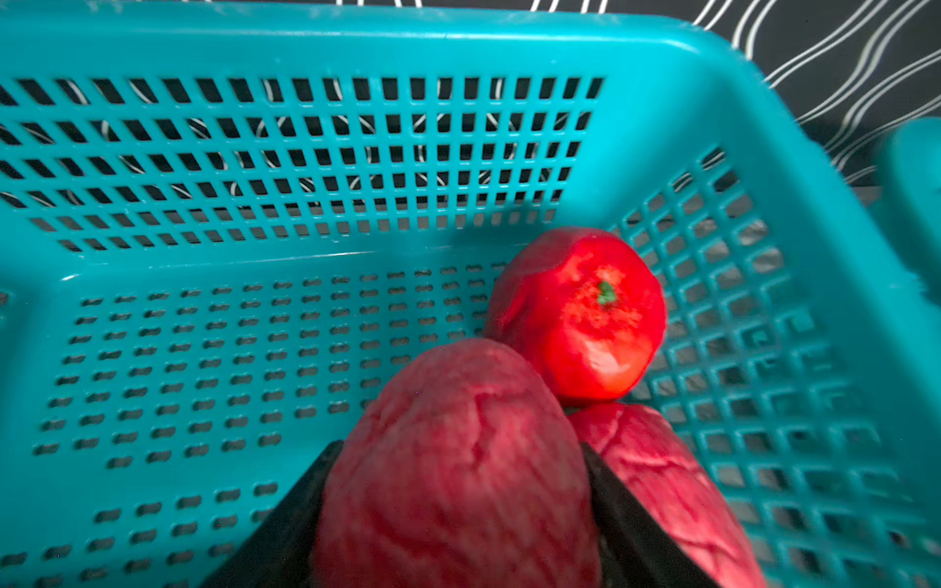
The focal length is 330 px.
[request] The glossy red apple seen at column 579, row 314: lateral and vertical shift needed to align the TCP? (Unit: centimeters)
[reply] Right by 4.1 centimetres, up by 2.5 centimetres.
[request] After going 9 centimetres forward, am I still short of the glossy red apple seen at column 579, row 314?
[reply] No.
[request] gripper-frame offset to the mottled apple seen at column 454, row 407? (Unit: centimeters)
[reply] Left by 0.2 centimetres, up by 3.4 centimetres, back by 1.2 centimetres.
